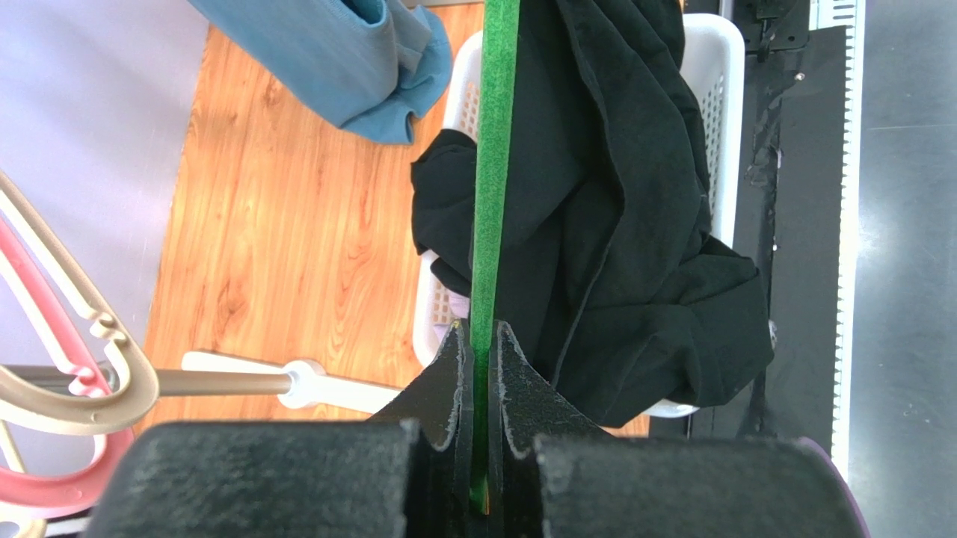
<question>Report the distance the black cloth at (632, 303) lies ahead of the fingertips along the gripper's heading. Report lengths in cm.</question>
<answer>approximately 12.6 centimeters</answer>
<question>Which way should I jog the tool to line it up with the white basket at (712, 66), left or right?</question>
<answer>right</answer>
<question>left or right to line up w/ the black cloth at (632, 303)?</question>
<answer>right</answer>
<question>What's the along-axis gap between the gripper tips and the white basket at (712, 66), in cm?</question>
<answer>approximately 34.7 centimeters</answer>
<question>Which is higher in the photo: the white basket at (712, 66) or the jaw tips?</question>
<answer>the white basket at (712, 66)</answer>
